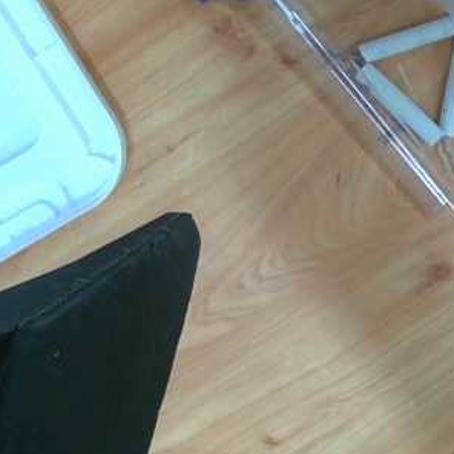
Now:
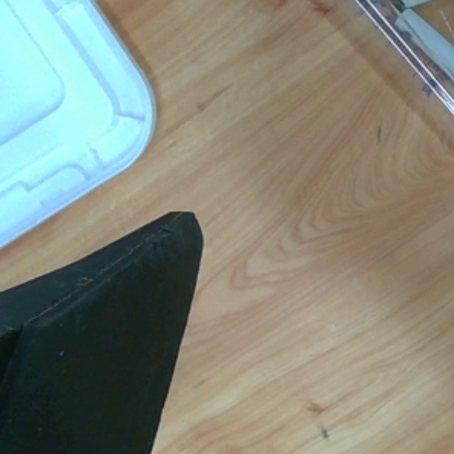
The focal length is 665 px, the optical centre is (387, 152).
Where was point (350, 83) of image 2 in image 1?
[312, 131]
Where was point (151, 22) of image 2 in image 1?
[125, 68]
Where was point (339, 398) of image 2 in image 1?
[293, 431]
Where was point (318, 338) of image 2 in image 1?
[274, 373]
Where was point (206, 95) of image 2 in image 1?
[174, 139]
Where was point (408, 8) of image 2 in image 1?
[368, 63]
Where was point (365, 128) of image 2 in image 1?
[325, 173]
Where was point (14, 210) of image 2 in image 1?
out of view
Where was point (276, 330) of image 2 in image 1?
[234, 364]
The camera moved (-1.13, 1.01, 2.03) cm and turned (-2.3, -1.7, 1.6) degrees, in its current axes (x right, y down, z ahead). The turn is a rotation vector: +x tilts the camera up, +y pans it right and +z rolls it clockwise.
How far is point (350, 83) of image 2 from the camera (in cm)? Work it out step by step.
Match in image 1: (312, 131)
Lens distortion: small
Without the rotation = (312, 131) rotated by (2.3, 1.7, -1.6) degrees = (331, 106)
Disparity in y = 106 - 83 = 23 px
Pixels from centre = 106 - 152 = -46 px
Depth = (focal length * move down - pixels from centre * move ahead) / disparity = (665 * 1.01 - (-46) * 2.03) / 23 = (671.65 - (-93.38)) / 23 = 765.03 / 23 = 33.3 cm
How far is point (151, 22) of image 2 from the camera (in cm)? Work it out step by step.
Match in image 1: (125, 68)
Lens distortion: small
Without the rotation = (125, 68) rotated by (2.3, 1.7, -1.6) degrees = (144, 49)
Disparity in y = 49 - 22 = 27 px
Pixels from centre = 49 - 152 = -103 px
Depth = (focal length * move down - pixels from centre * move ahead) / disparity = (665 * 1.01 - (-103) * 2.03) / 27 = (671.65 - (-209.09)) / 27 = 880.74 / 27 = 32.6 cm
